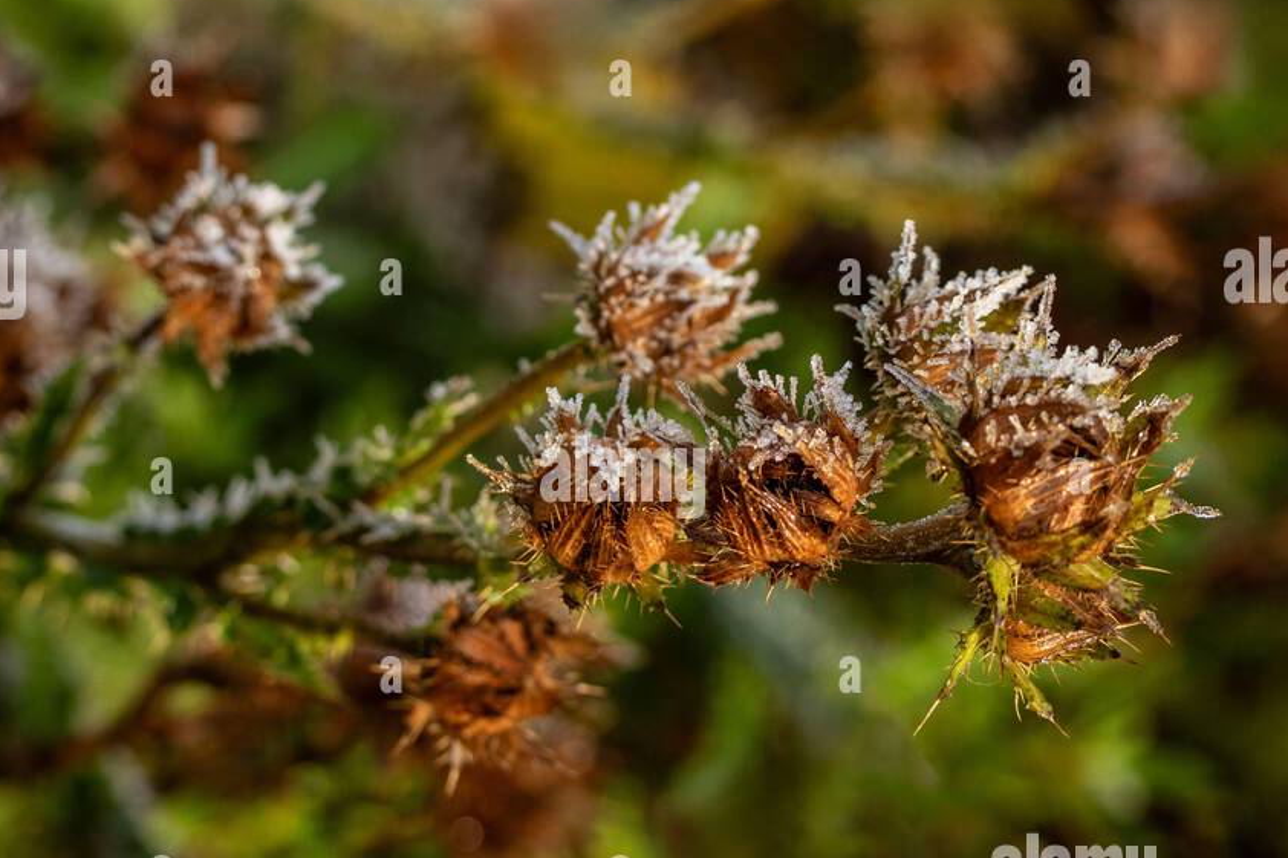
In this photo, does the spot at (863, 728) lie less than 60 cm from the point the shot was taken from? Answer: Yep.
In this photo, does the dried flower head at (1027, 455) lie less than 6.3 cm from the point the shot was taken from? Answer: Nope.
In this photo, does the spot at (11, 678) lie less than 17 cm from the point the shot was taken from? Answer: Nope.
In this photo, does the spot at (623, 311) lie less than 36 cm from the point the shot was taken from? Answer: Yep.
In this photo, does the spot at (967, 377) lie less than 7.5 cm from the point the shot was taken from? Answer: Nope.
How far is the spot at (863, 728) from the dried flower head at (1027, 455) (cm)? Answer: 14.3 cm.
